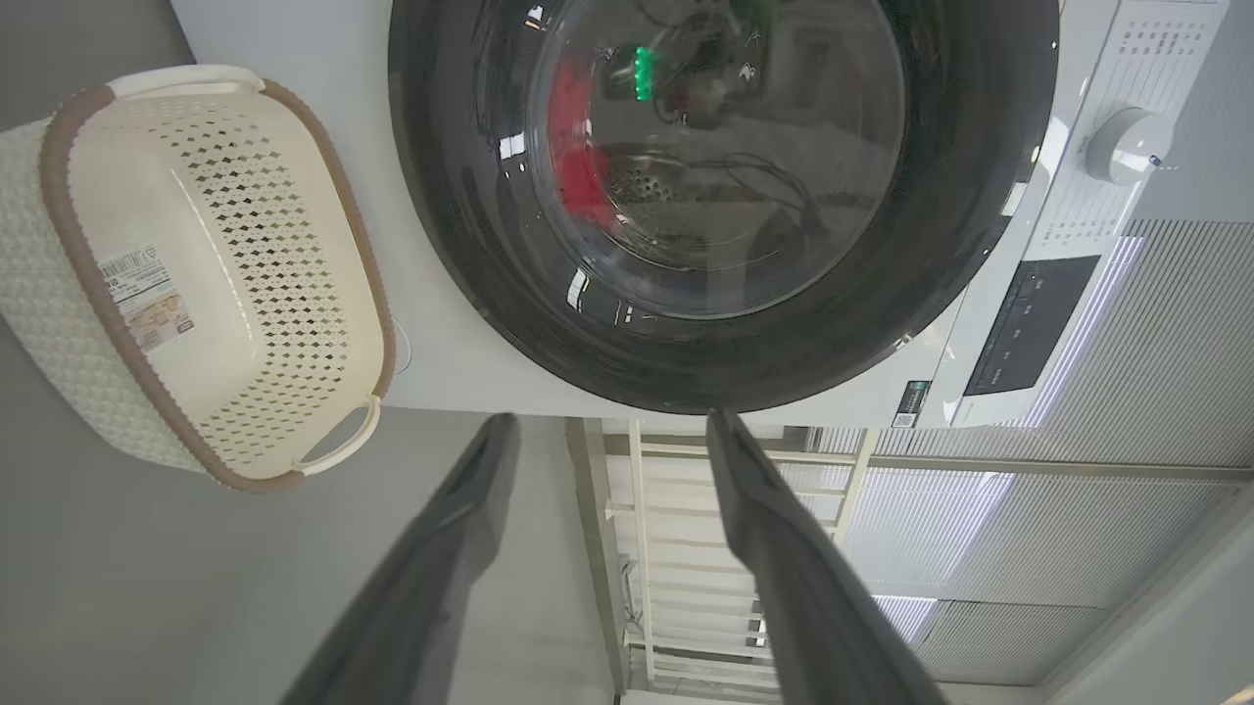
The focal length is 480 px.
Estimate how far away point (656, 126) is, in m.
0.452
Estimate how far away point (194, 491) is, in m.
0.449
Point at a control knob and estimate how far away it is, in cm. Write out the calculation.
Location: (1127, 146)
Edges: (1117, 184), (1139, 107)
Span in pixels = √((1139 − 1117)² + (184 − 107)²) = 80 px
Physical span ≈ 5.7 cm
Depth = focal length × physical span ÷ span in pixels = 480 × 5.7 ÷ 80 = 34.2 cm
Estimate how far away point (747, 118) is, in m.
0.422
